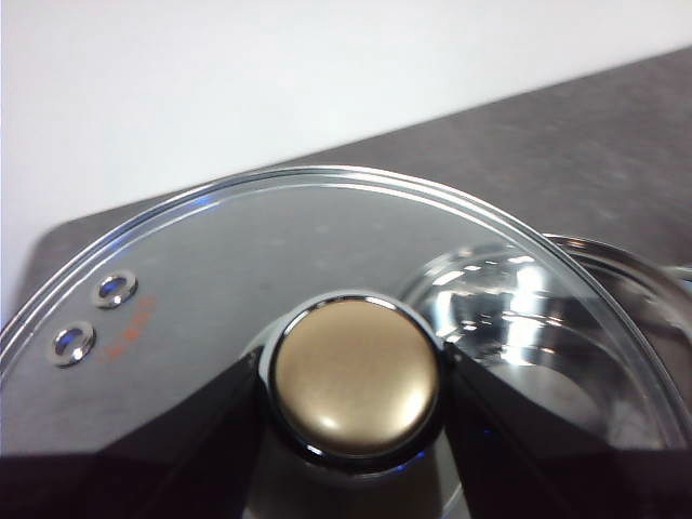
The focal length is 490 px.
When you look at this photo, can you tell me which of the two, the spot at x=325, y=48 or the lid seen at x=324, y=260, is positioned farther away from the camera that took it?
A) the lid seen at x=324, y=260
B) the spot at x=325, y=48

B

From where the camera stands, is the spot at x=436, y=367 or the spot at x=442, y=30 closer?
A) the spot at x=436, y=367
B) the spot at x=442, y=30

A

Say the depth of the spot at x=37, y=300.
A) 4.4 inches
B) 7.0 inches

B

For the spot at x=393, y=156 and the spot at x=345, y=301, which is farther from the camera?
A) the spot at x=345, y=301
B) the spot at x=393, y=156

B

